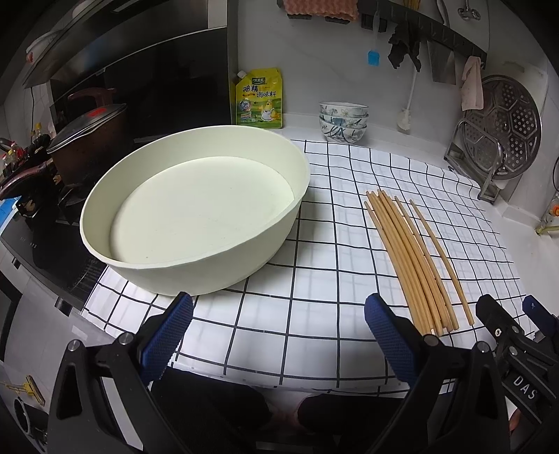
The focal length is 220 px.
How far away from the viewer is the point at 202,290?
7.08 inches

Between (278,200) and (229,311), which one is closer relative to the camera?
(229,311)

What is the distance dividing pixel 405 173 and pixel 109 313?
559mm

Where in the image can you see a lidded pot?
(87, 136)

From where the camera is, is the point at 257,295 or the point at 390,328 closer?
the point at 390,328

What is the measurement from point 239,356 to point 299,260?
0.405 ft

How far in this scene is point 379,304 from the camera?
0.093 metres

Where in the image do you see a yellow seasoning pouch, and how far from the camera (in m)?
(259, 100), 0.491 m

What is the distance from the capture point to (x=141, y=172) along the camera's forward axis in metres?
0.295

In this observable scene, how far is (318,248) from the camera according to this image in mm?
250

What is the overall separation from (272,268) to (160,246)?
0.427 feet

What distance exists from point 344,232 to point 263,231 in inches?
5.89

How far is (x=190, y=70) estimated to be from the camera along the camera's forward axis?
0.385 metres

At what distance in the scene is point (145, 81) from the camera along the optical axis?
394 millimetres

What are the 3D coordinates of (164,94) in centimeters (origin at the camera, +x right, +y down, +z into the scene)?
(-31.4, -38.3, 43.0)

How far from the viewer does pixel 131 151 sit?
1.081ft

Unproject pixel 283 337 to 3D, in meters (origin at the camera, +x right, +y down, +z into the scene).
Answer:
(0.003, 0.092, 0.176)

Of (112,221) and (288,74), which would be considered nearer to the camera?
(112,221)

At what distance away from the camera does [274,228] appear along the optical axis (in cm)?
16.8

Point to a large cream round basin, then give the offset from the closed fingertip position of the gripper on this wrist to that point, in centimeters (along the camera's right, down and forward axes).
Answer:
(196, 210), offset (-10.6, -6.6, 12.8)
